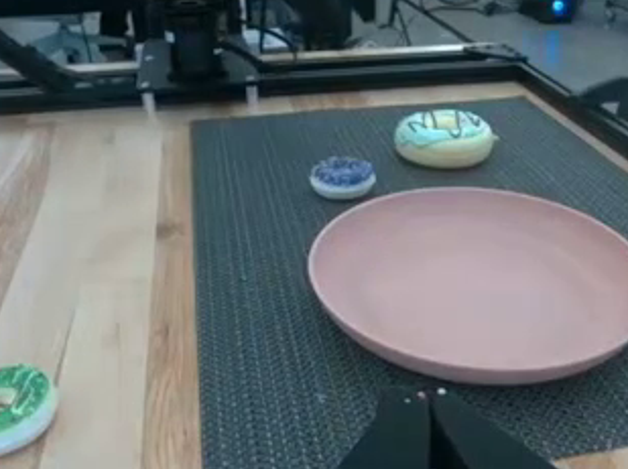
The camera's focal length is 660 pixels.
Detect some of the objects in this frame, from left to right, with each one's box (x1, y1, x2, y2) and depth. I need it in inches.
1. blue sprinkled donut: [309, 156, 376, 199], 20.0 in
2. purple donut: [311, 156, 374, 189], 20.2 in
3. white donut: [394, 110, 498, 169], 21.6 in

